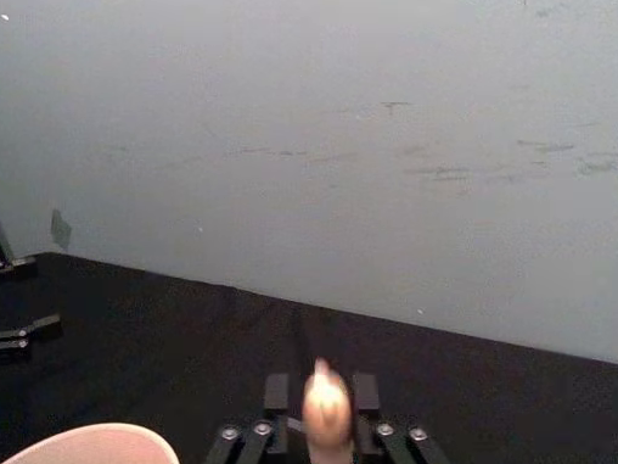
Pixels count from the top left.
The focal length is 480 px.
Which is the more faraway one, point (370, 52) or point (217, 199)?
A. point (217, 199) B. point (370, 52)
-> A. point (217, 199)
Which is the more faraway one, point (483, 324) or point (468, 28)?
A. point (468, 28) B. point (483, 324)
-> B. point (483, 324)
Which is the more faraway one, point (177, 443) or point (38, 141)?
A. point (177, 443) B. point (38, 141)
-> B. point (38, 141)
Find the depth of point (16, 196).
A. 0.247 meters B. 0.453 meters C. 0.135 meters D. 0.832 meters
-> D. 0.832 meters
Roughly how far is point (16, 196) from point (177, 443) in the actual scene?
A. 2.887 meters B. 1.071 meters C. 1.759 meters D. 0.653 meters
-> D. 0.653 meters
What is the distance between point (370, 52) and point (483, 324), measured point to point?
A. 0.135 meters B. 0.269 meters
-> B. 0.269 meters
